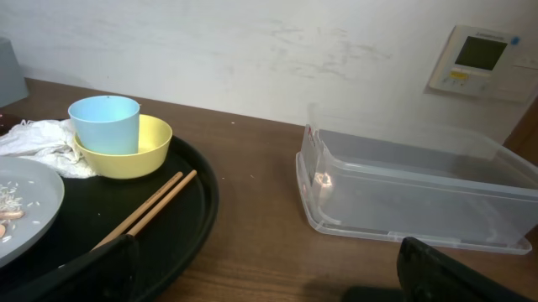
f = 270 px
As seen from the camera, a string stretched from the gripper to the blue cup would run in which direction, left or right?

left

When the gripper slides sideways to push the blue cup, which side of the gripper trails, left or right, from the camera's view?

right

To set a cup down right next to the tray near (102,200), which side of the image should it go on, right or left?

left

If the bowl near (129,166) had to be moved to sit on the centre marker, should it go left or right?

right

